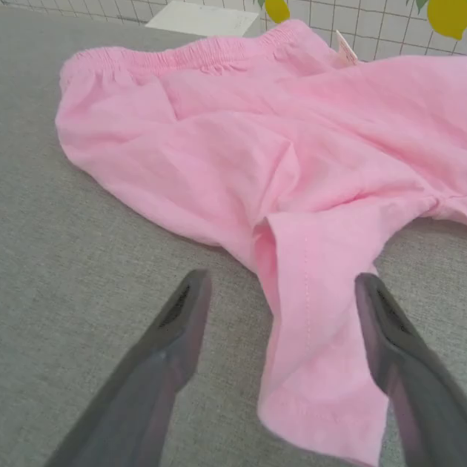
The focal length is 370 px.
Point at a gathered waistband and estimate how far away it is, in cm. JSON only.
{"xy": [214, 50], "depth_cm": 26.5}
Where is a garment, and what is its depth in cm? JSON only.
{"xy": [280, 150], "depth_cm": 18.9}
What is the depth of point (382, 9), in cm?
70.0
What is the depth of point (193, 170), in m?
0.197
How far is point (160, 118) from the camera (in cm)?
22.6
